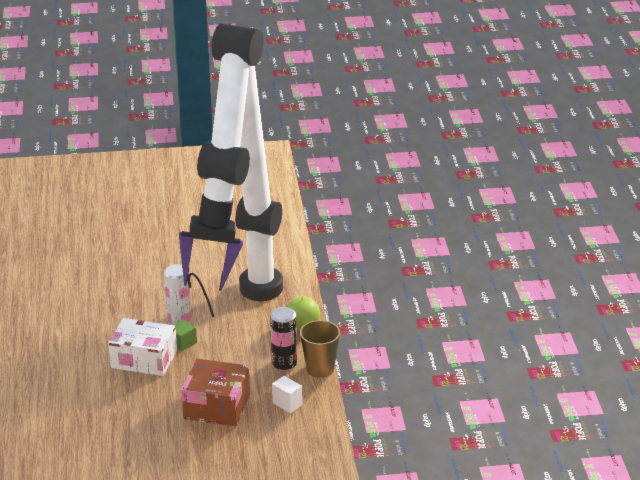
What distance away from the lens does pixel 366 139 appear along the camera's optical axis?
233.94 inches

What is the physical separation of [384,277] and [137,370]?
192.4 centimetres

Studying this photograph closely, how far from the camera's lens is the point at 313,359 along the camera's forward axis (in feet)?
10.91

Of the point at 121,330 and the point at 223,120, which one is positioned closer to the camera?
the point at 223,120

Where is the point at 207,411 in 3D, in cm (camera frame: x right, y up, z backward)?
(-22.4, -34.1, -322.1)

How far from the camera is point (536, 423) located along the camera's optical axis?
4.59m

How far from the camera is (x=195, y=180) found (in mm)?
4018

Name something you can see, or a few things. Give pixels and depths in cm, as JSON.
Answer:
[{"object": "can", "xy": [176, 295], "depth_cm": 345.5}]

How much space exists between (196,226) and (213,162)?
0.14 metres

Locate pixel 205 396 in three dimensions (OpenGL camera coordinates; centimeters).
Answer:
(-22.6, -31.0, -320.0)

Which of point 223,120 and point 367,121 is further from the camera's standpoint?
point 367,121

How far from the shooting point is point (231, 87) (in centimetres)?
316.7

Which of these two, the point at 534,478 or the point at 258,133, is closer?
the point at 258,133

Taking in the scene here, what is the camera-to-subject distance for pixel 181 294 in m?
3.46

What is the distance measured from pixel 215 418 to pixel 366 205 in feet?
7.91

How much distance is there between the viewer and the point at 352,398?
4686 mm

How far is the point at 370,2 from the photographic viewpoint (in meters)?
6.92

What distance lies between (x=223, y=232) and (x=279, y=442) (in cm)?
42.9
